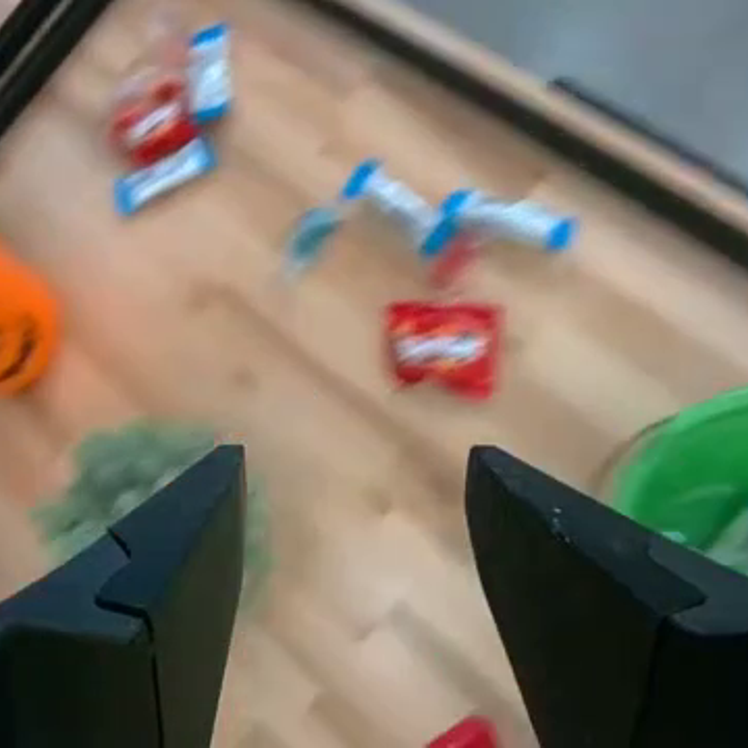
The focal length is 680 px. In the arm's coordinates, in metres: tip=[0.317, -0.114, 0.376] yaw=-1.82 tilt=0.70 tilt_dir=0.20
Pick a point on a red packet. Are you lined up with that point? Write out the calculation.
Red packet: at (441, 333)
Going straight down, the gripper lands at: (518, 533)
Gap right in the image ≈ -0.041 m
Gap up in the image ≈ 0.137 m
Image right, in the arm's axes = (cos(yaw), sin(yaw)) = (cos(-1.82), sin(-1.82)) = (-0.247, -0.969)
Image up, in the arm's axes = (-sin(yaw), cos(yaw)) = (0.969, -0.247)
Move = gap right · image right + gap up · image up = -0.041 · (-0.247, -0.969) + 0.137 · (0.969, -0.247) = (0.143, 0.006) m
Target = tip + move = (0.317, -0.114) + (0.143, 0.006) = (0.460, -0.108) m
Length of the move = √(0.143² + 0.006²) = 0.143 m
Lined up (within 0.02 m)? 0.143 ≥ 0.02, so no
